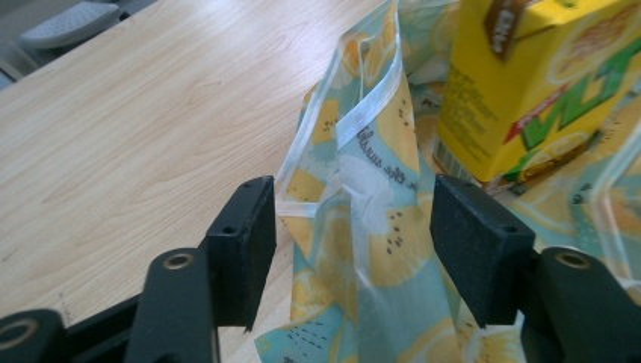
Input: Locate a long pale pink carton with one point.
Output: This photo doesn't show any long pale pink carton.
